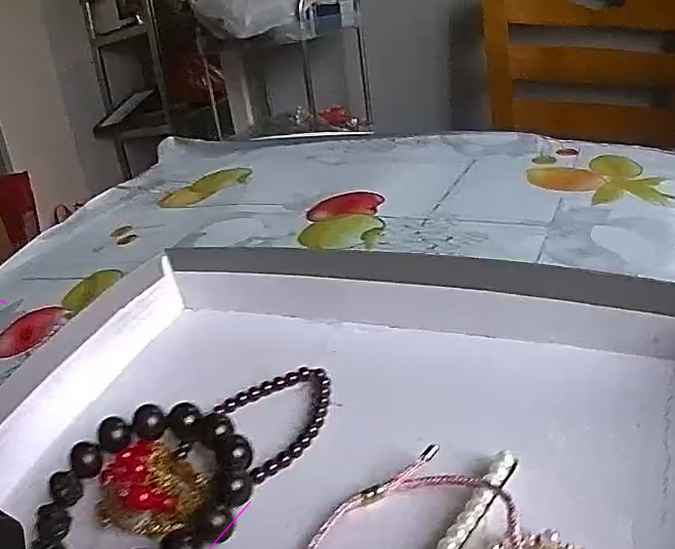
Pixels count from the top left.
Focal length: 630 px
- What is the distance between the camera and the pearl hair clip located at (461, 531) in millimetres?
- Looks like 174 mm.
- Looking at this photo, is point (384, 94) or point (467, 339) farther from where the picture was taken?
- Farther: point (384, 94)
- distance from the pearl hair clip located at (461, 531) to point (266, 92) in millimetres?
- It's about 1462 mm.
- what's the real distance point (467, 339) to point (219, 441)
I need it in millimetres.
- Around 117 mm.
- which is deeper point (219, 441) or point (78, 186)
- Point (78, 186).
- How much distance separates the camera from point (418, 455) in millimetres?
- 215 mm.
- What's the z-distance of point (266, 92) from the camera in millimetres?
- About 1519 mm from the camera.
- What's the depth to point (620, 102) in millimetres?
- Estimated at 1103 mm.
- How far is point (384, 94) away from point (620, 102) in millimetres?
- approx 497 mm
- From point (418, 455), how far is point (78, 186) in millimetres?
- roughly 2568 mm
